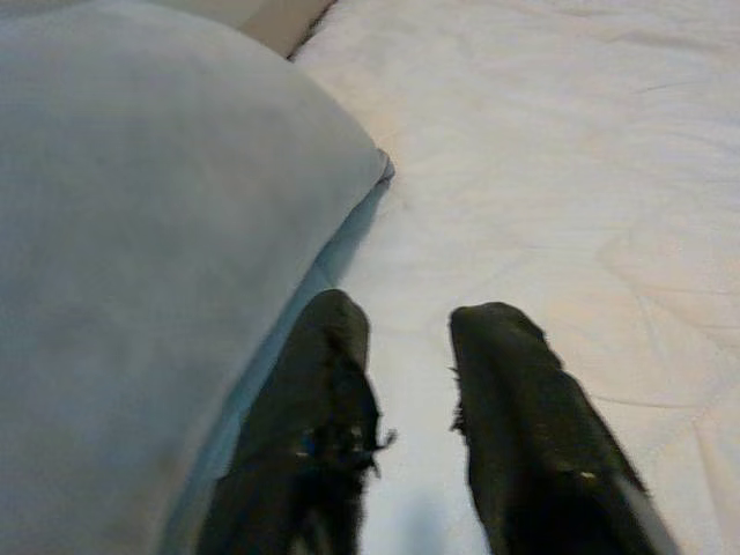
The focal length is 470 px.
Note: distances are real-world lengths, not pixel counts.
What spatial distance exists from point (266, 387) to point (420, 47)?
0.536m

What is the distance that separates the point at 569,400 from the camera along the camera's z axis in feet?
0.221

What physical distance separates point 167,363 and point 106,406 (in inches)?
1.04

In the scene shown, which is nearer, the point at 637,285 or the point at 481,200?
the point at 637,285

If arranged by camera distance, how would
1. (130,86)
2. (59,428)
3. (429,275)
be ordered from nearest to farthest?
(59,428), (130,86), (429,275)

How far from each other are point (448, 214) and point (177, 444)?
0.699 ft

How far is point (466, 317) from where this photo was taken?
87 mm

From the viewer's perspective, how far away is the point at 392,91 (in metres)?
0.467

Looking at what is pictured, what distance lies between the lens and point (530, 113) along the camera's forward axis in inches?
14.97

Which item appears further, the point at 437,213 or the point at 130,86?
the point at 437,213

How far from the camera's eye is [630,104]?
358mm

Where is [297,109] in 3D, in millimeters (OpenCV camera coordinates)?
(-44, -100, 286)

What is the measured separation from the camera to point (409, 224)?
31.7 centimetres

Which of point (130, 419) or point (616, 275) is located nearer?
point (130, 419)

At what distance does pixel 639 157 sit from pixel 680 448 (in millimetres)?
201

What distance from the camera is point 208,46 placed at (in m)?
0.248

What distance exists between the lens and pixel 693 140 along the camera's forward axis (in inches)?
12.27

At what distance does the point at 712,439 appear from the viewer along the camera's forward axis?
18.4cm

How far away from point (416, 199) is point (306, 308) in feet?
0.835

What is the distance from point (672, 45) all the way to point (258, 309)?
429 mm

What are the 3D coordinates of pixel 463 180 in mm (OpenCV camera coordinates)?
(68, -66, 337)

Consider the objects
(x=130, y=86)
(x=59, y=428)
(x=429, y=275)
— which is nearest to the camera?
(x=59, y=428)

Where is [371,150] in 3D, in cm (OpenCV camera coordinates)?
(0.2, -8.9, 34.2)
